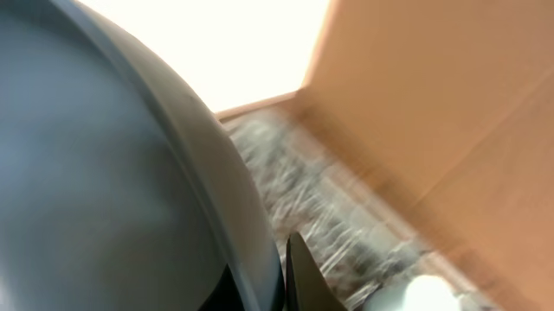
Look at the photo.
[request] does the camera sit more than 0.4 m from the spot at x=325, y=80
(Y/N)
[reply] Y
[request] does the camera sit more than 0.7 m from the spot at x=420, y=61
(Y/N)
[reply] N
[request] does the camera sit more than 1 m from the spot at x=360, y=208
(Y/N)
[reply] N
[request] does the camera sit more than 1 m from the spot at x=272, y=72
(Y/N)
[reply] N
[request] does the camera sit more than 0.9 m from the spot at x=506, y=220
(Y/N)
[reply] N
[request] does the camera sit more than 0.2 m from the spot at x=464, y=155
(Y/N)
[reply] Y
